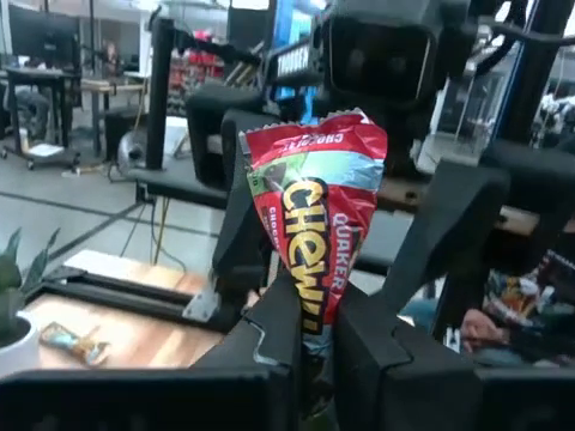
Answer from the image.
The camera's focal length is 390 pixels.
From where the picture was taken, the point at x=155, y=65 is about 3.3 feet away.
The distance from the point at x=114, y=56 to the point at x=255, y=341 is 18.0 feet.
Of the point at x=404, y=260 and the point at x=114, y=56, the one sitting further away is the point at x=114, y=56.
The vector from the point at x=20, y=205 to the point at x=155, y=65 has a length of 8.9 feet.
